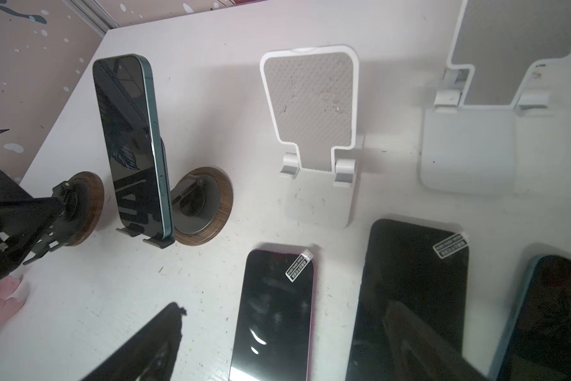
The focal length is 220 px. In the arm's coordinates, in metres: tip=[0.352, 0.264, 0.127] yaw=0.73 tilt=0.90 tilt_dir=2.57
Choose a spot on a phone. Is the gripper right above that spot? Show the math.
Phone: at (123, 74)
Spot straight below the gripper: (323, 297)
Gap right in the image ≈ -0.128 m
Gap up in the image ≈ 0.157 m
Image right, in the arm's axes = (cos(yaw), sin(yaw)) = (cos(0.73), sin(0.73)) = (0.745, 0.667)
Image up, in the arm's axes = (-sin(yaw), cos(yaw)) = (-0.667, 0.745)
Move = gap right * image right + gap up * image up = -0.128 * (0.745, 0.667) + 0.157 * (-0.667, 0.745) = (-0.200, 0.032) m
New position = tip + move = (0.352, 0.264) + (-0.200, 0.032) = (0.152, 0.296) m
Length of the move = sqrt((-0.200)^2 + 0.032^2) = 0.203 m
Lined up (within 0.02 m)? 0.203 >= 0.02, so no
